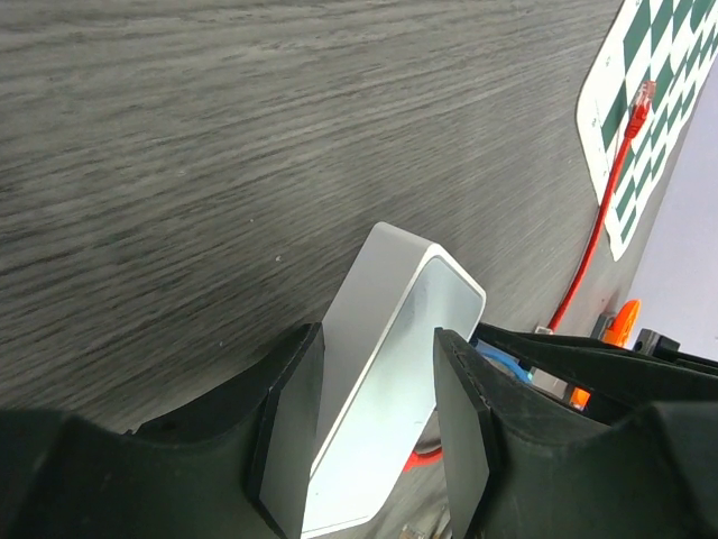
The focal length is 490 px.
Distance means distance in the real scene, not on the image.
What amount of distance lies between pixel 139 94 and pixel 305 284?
0.070 meters

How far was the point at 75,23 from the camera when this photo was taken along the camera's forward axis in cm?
7.8

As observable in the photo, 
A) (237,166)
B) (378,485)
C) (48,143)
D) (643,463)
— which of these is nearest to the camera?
(643,463)

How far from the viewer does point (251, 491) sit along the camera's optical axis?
2.77 inches

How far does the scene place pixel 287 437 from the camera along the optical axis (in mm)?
94

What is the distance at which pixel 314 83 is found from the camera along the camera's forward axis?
0.119 m

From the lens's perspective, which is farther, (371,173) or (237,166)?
(371,173)

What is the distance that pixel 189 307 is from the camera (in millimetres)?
116

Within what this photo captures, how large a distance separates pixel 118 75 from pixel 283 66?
0.037 meters

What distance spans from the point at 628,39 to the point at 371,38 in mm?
231

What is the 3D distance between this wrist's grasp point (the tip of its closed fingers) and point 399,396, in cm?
3.4

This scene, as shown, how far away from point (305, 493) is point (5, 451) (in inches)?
3.70

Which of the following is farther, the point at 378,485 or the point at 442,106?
the point at 378,485

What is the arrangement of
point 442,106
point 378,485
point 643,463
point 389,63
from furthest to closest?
point 378,485 > point 442,106 > point 389,63 > point 643,463

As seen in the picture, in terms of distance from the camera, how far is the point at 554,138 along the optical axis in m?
0.251

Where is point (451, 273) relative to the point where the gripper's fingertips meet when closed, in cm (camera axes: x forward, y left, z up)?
(1.5, -2.7, 1.7)

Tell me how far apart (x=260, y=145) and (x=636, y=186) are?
0.453 m

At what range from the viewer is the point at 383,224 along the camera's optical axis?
157 millimetres

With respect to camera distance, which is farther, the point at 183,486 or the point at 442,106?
the point at 442,106

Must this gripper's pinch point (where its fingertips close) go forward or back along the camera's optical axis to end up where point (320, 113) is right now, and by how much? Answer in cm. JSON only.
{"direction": "back", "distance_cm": 2.6}

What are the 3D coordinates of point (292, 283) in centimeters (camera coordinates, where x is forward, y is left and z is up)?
(14.0, 1.9, -0.4)

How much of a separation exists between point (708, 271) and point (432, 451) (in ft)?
2.001

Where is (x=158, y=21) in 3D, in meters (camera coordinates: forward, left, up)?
(0.087, 0.035, 0.044)

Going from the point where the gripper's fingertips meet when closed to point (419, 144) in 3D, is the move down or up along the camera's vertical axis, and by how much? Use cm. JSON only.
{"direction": "up", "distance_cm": 6.0}

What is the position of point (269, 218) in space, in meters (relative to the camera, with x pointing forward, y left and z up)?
(0.124, 0.022, 0.013)

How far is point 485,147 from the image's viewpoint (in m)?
0.196

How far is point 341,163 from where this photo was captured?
13.6 centimetres
